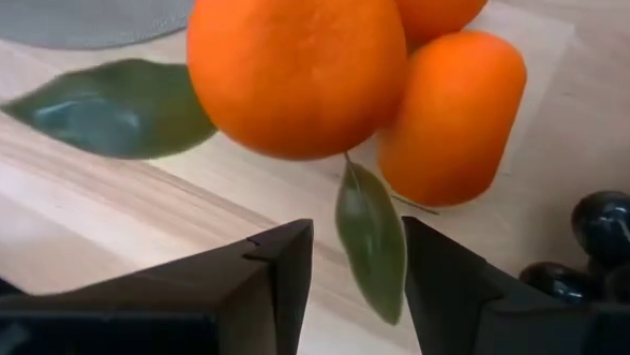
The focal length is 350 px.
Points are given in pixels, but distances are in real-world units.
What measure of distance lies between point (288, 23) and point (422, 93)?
0.035 m

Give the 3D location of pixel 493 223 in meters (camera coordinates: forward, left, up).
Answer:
(0.107, -0.056, -0.014)

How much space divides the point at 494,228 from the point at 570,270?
0.023 metres

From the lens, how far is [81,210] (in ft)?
0.504

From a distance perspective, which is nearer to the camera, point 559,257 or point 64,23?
point 559,257

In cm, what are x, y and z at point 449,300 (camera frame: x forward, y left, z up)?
(7.0, -2.8, -2.5)

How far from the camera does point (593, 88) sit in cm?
9.3

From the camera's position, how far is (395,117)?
3.31 inches

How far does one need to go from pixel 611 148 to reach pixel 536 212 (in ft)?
0.086

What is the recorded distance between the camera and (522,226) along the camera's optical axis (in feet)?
0.343

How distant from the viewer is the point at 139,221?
14.5 centimetres

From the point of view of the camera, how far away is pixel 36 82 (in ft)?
0.499

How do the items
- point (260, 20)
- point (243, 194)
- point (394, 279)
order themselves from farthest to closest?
point (243, 194)
point (394, 279)
point (260, 20)

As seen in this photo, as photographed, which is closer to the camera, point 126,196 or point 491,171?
point 491,171

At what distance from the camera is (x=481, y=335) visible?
0.193 feet

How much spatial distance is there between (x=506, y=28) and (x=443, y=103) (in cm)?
4.4

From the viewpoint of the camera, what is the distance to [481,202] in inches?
4.24

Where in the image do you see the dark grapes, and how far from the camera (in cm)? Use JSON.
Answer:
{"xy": [613, 242], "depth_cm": 7.7}
